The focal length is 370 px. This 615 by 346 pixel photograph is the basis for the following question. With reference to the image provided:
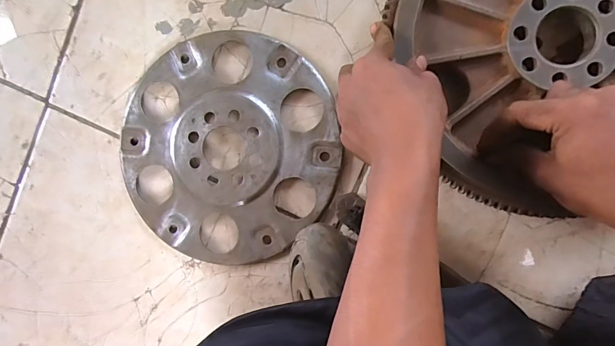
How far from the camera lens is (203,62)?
1.392ft

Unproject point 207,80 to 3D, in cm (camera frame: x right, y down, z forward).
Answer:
(-11.6, -10.6, 42.4)

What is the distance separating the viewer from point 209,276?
43.5 centimetres

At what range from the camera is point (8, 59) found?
0.457m

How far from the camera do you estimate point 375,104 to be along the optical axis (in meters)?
0.284

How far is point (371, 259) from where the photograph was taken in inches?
9.16

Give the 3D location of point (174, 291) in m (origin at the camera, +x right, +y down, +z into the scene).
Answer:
(-0.165, 0.146, 0.441)

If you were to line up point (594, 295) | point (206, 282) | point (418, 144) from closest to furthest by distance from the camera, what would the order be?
1. point (418, 144)
2. point (594, 295)
3. point (206, 282)

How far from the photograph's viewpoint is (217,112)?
0.415 metres

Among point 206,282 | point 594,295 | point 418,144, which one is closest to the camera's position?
point 418,144

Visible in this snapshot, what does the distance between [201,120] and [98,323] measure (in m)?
0.287

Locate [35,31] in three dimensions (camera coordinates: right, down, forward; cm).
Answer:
(-33.4, -17.3, 45.1)

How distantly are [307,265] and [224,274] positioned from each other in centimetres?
14.5

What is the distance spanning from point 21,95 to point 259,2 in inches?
12.82

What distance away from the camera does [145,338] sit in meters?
0.444

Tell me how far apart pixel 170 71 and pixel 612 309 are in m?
0.511

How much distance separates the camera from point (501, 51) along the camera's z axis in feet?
1.155

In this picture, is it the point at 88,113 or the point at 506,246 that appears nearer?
the point at 506,246

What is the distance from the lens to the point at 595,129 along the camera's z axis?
0.834 ft

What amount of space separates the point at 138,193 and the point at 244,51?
0.694 feet

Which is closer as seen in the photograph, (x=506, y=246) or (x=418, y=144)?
(x=418, y=144)

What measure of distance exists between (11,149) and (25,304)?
0.199 metres

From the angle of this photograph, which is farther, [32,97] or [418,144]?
[32,97]
